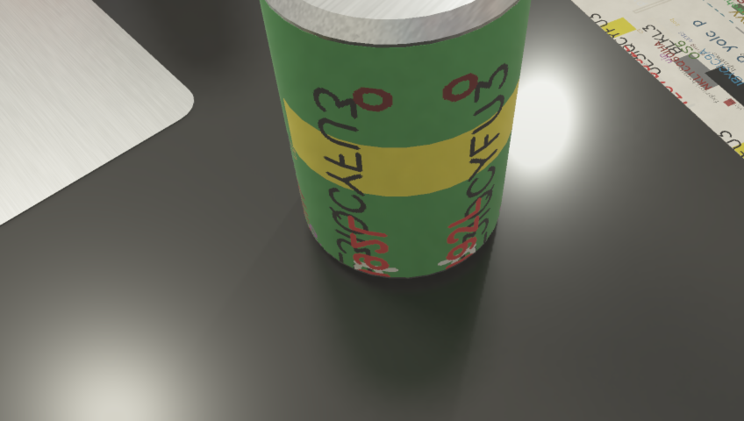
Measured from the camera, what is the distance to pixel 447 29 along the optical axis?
0.167 m

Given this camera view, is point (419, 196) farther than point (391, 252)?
No

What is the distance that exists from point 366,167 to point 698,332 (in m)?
0.124

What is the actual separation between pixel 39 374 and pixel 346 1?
0.527 feet

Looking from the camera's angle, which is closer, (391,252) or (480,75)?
(480,75)

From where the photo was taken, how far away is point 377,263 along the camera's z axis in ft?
0.793

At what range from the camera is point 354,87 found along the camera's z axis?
7.06 inches

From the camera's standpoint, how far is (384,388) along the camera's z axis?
8.96 inches

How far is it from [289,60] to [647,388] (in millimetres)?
147

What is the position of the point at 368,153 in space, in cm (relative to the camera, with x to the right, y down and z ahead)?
(-0.1, -1.6, 19.8)

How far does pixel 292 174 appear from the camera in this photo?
284mm

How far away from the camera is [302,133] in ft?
0.687

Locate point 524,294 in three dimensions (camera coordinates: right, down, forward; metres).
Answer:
(0.052, 0.029, 0.246)

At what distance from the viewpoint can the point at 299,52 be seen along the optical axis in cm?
18.0

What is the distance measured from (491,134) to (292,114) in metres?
0.058

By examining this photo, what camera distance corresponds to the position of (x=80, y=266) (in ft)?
0.862

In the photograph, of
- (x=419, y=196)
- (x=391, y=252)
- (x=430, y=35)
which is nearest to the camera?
(x=430, y=35)

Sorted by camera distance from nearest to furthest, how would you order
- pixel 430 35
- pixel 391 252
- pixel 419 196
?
pixel 430 35
pixel 419 196
pixel 391 252

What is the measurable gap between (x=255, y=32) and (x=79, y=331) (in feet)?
0.537

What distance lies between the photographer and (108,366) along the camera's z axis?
237 mm

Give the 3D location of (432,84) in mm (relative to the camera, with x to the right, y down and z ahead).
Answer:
(15, -31, 178)

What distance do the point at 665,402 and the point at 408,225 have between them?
3.76 inches

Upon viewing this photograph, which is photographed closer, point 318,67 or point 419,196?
point 318,67
